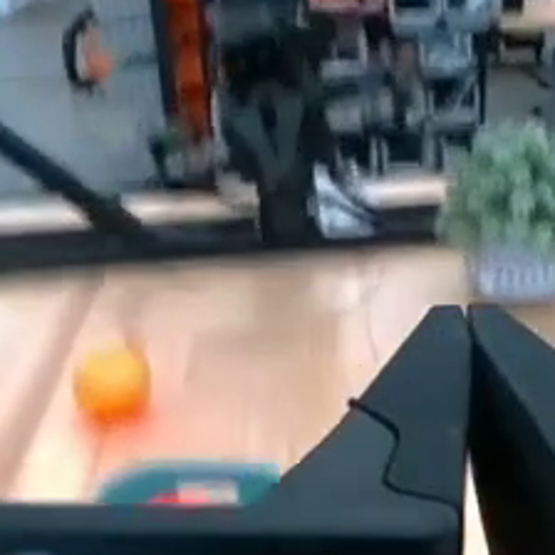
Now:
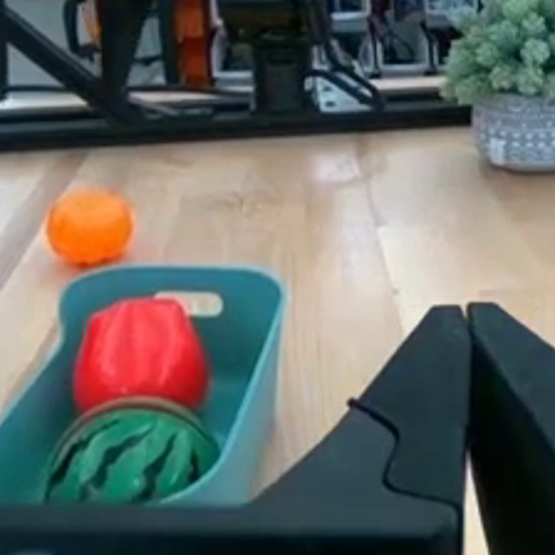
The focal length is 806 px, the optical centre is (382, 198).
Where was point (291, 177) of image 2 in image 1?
[296, 302]
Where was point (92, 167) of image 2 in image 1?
[109, 291]
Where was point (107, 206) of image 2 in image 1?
[124, 367]
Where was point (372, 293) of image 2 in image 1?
hidden
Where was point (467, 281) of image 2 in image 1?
hidden
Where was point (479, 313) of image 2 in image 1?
on the gripper
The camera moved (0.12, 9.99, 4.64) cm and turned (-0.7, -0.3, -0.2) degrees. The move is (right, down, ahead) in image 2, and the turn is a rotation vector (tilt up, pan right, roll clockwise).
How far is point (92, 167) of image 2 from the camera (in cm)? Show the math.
Match in image 1: (109, 291)
Lens distortion: small
Corrected for the turn = (109, 291) rotated by (0.7, 0.3, 0.2) degrees = (114, 280)
Parallax in y = 280 − 167 = 113 px
Pixels from centre = 280 − 198 = 82 px
Depth = (focal length × move down − pixels from centre × move ahead) / parallax = (806 × 9.99 − 82 × 4.64) / 113 = (8051.94 − 380.48) / 113 = 7671.46 / 113 = 67.9 cm
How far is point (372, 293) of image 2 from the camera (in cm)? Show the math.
Match in image 1: hidden, so can't triangulate
Estimated depth ≈ 46.4 cm
